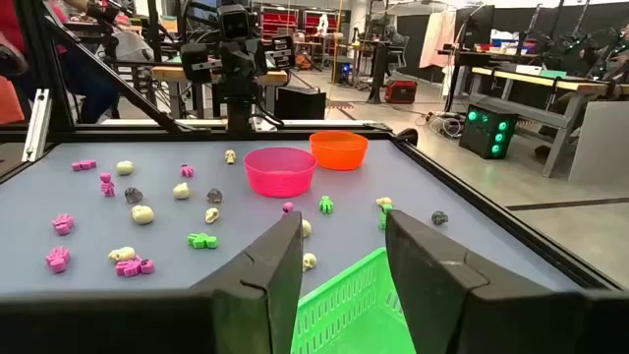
Is the green tray at (350, 323) located on the left relative to the gripper in this image? True or false?
Answer: False.
Is the gripper going to be short of the green tray at (350, 323) even after moving 20 centimeters in the direction it points? True or false?
Answer: False.
Up or down, going by the wrist camera, to point the end effector at the green tray at (350, 323)?
Answer: Down.
